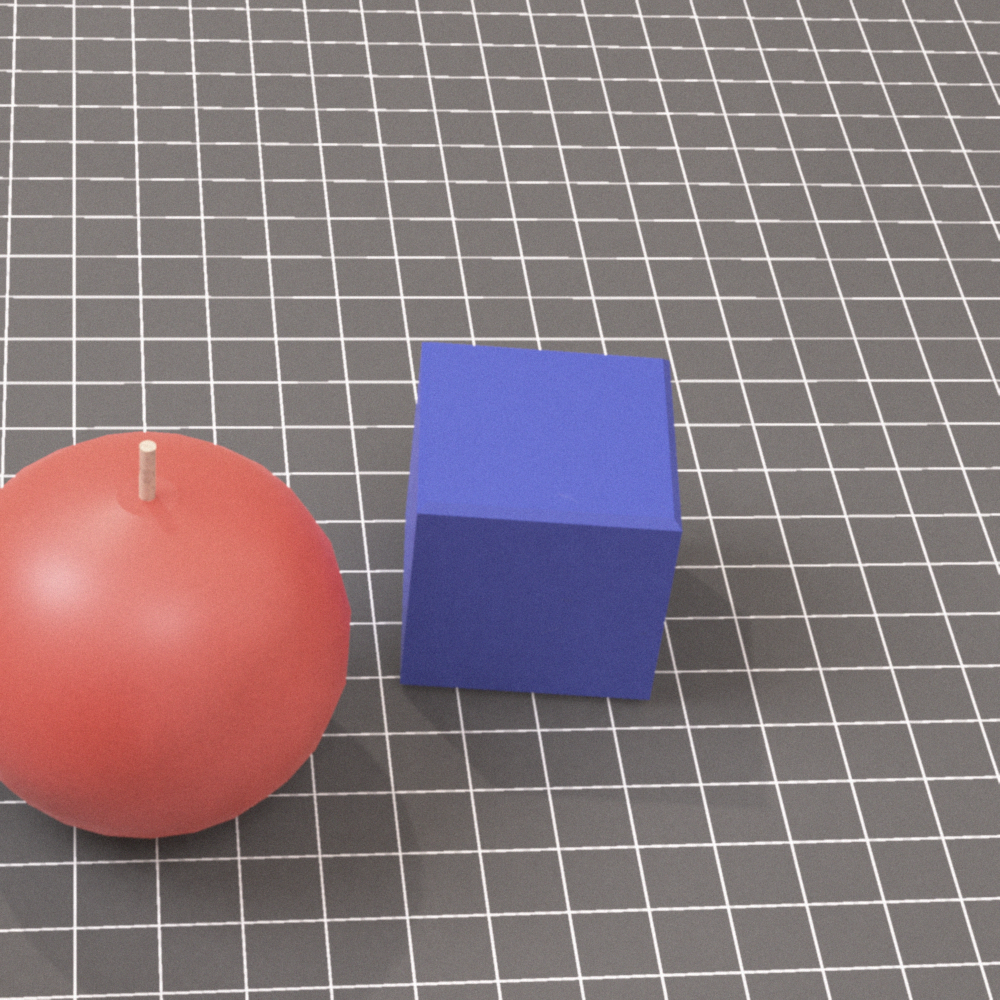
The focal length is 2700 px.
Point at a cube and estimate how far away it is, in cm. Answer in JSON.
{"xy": [539, 521], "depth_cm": 44.0}
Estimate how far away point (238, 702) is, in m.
0.40
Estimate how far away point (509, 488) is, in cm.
44.3
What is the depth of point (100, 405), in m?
0.51
